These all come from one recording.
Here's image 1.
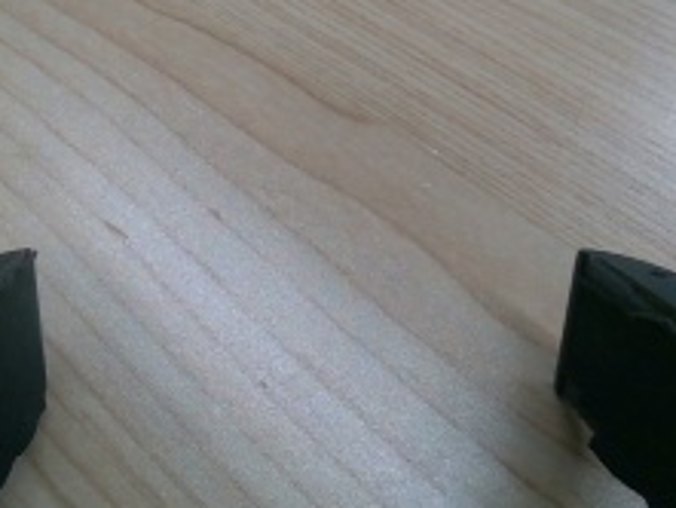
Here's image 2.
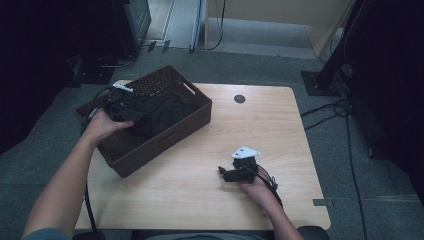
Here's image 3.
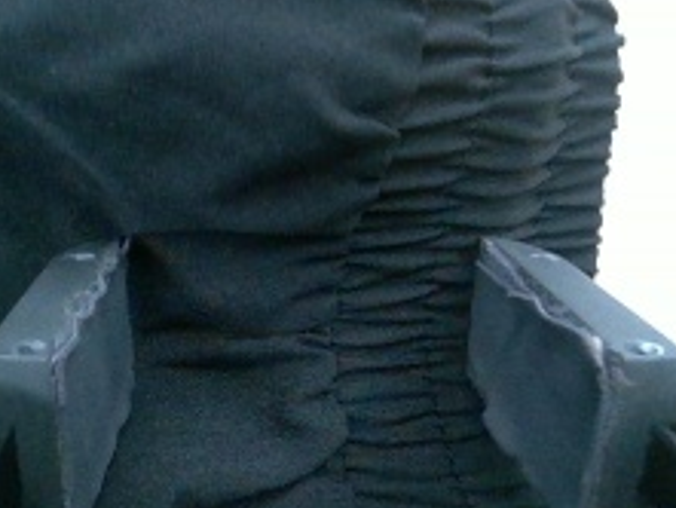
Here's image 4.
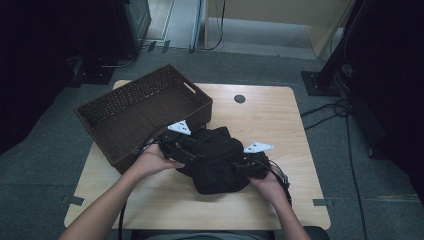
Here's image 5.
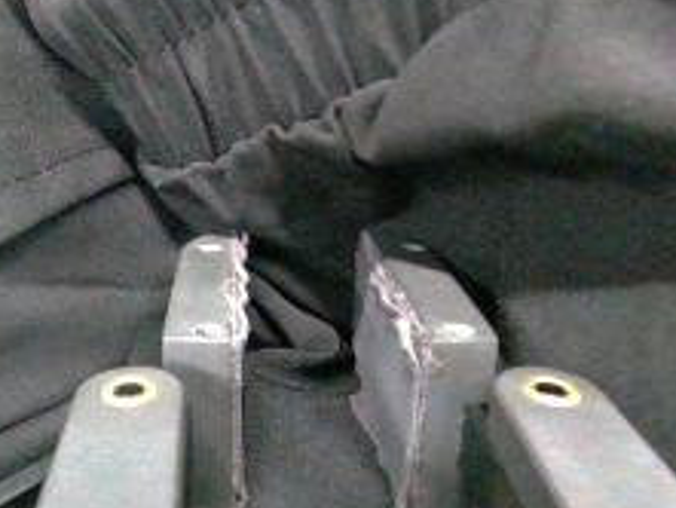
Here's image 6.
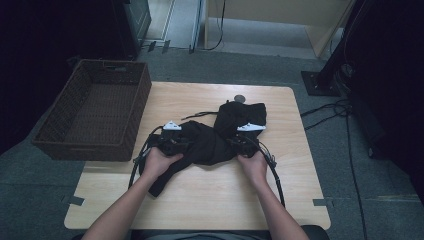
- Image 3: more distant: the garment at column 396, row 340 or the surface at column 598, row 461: the garment at column 396, row 340
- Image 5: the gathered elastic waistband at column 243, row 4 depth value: 11.9 centimeters
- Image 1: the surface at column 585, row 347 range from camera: 8.9 centimeters
